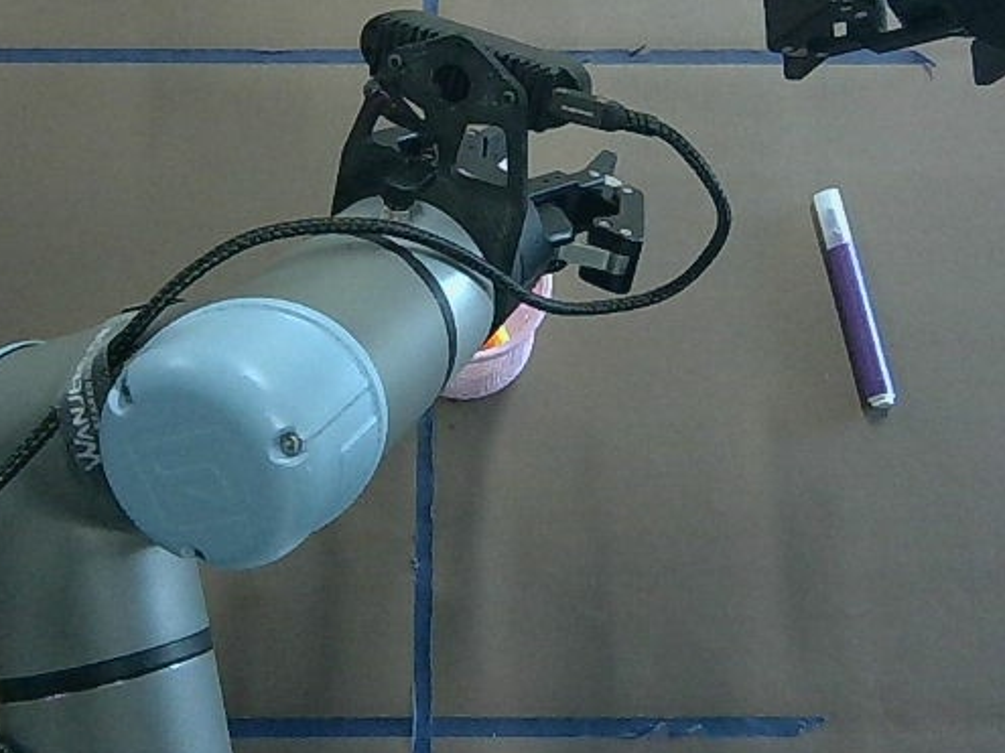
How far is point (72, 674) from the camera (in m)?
0.47
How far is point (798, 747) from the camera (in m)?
0.76
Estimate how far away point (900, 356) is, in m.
0.83
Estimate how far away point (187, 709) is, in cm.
47.9
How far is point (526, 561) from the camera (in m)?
0.79
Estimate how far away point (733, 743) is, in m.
0.75
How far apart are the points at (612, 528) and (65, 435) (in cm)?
41.0
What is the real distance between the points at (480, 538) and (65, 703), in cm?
35.9
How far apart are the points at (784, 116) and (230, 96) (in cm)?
34.7
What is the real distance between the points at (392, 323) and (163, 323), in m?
0.07
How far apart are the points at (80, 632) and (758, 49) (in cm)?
59.1
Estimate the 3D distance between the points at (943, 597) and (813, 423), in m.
0.12
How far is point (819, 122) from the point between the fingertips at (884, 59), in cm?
23.4
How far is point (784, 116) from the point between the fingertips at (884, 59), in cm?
23.7
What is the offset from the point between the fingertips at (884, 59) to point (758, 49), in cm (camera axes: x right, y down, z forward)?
-0.6, -3.6, 25.0
